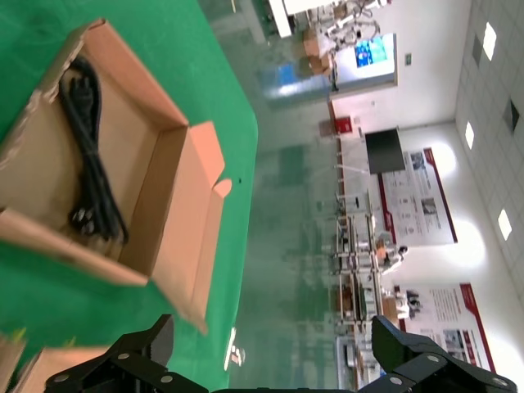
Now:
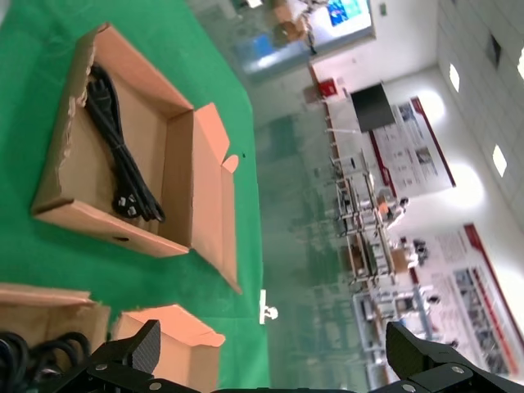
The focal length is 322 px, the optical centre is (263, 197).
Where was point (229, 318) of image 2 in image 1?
[187, 359]
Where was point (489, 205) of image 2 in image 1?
[488, 267]
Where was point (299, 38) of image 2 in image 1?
[323, 72]
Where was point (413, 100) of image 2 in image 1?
[425, 150]
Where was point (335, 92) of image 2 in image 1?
[350, 130]
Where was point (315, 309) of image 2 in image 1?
[295, 346]
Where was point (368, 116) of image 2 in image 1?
[378, 159]
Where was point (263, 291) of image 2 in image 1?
[233, 329]
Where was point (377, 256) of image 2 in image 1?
[367, 301]
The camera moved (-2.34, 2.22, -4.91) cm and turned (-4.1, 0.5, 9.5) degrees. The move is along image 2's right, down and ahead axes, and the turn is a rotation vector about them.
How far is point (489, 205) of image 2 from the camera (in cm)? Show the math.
Same point in image 1: (488, 267)
Lens distortion: small
With the camera's turn undone = (488, 267) rotated by (4.1, -0.5, -9.5) degrees = (488, 206)
Parallax in x = 488 − 489 = -1 px, too small to triangulate
Depth by eye ≈ 455.9 cm
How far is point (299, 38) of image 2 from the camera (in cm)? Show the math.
Same point in image 1: (323, 72)
Lens distortion: small
With the camera's turn undone = (323, 72) rotated by (4.1, -0.5, -9.5) degrees = (298, 37)
Parallax in x = 298 − 299 = -1 px, too small to triangulate
Depth by eye ≈ 543.2 cm
